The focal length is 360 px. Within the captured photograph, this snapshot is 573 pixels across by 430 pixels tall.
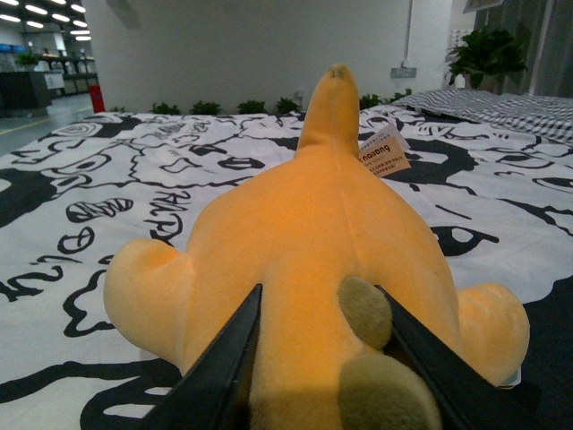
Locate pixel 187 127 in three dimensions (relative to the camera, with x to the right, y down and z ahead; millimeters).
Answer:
(-276, -254, 993)

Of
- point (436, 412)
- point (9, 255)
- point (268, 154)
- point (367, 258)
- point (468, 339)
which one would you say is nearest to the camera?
point (436, 412)

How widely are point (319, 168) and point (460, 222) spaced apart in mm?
283

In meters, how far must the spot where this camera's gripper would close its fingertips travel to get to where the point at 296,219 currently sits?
0.032

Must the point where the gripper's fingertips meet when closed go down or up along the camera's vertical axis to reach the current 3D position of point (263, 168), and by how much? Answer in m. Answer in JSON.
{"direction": "up", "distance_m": 0.109}

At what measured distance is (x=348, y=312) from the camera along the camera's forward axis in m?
0.083

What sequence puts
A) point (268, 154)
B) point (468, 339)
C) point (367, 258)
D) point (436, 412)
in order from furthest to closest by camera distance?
point (268, 154) → point (468, 339) → point (367, 258) → point (436, 412)

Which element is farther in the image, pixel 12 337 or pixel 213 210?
pixel 12 337

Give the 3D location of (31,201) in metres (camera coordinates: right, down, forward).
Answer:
(-0.353, -0.024, 0.489)

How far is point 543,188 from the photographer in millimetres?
478

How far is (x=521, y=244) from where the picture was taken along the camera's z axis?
1.099 ft

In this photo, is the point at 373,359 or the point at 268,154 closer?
the point at 373,359

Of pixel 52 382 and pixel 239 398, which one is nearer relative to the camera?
pixel 239 398

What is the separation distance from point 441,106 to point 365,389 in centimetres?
127.0

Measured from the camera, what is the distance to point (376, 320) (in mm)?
81

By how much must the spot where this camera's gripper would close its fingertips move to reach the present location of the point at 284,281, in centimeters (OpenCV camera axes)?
(-0.8, -0.6, -0.7)

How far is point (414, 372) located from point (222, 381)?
39 mm

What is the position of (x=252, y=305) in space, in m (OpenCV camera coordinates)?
(-0.008, 0.021, 0.087)

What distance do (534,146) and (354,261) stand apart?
31.79 inches

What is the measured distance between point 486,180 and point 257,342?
532 mm

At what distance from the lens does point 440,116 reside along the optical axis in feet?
3.567

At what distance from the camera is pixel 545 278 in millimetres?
288

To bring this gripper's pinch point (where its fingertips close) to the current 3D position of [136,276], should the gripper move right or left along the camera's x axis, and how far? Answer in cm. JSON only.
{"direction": "left", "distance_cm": 7.3}

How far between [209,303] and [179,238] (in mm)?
267

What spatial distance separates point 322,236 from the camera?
0.366 ft

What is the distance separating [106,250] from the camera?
35.2cm

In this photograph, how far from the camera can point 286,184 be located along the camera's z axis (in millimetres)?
154
